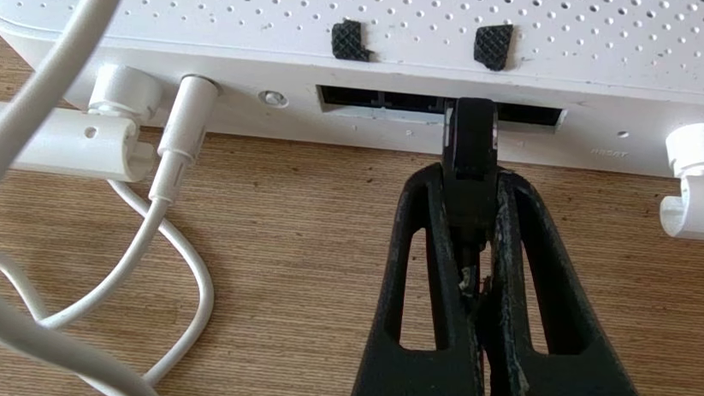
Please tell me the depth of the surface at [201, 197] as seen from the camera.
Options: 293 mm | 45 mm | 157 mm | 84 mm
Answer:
157 mm
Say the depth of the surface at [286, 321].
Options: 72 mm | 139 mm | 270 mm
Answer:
139 mm
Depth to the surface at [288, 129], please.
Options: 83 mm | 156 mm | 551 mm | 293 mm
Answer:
156 mm
